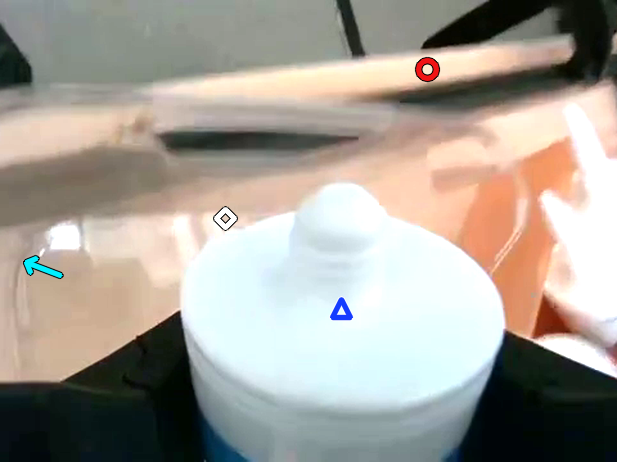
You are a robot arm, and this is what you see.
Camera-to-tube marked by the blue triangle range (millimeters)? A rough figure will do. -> Roughly 65 mm.
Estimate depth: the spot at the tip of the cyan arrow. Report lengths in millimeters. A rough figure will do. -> Roughly 153 mm.
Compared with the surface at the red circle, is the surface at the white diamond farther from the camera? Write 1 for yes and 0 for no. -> 0
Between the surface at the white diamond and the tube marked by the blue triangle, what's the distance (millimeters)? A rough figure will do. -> Roughly 148 mm.
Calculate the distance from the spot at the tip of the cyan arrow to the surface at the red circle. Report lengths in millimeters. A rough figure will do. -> Roughly 253 mm.
